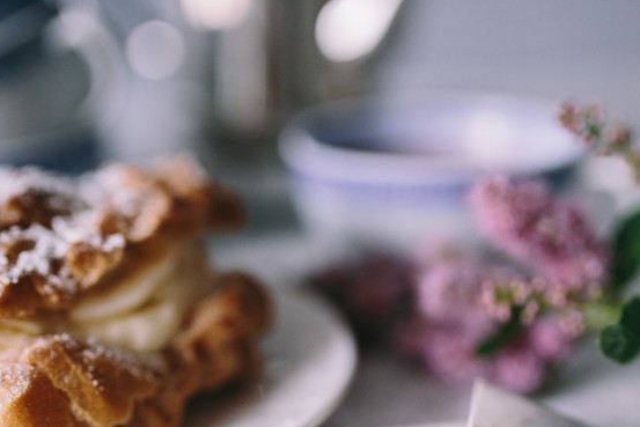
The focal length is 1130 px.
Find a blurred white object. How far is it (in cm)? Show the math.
Position in the image: (416, 161)
Edges: (293, 182), (571, 135)
Apparent size = √((571 − 293)² + (182 − 135)²) = 282 px
Physical size ≈ 8.8 cm
Distance = focal length × physical size / apparent size = 1130 × 8.8 / 282 = 35.3 cm
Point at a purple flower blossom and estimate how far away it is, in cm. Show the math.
Position in the image: (541, 232)
Edges: (475, 186), (605, 277)
Apparent size = √((605 − 475)² + (277 − 186)²) = 159 px
Physical size ≈ 4.0 cm
Distance = focal length × physical size / apparent size = 1130 × 4.0 / 159 = 28.4 cm
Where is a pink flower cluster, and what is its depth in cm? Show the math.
Position in the image: (484, 291)
Edges: (357, 325), (607, 256)
Apparent size = √((607 − 357)² + (325 − 256)²) = 259 px
Physical size ≈ 6.9 cm
Distance = focal length × physical size / apparent size = 1130 × 6.9 / 259 = 30.1 cm
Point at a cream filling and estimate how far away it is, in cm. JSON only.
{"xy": [113, 310], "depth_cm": 26.7}
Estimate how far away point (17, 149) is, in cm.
34.4
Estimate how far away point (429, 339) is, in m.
0.31
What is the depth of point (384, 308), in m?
0.33
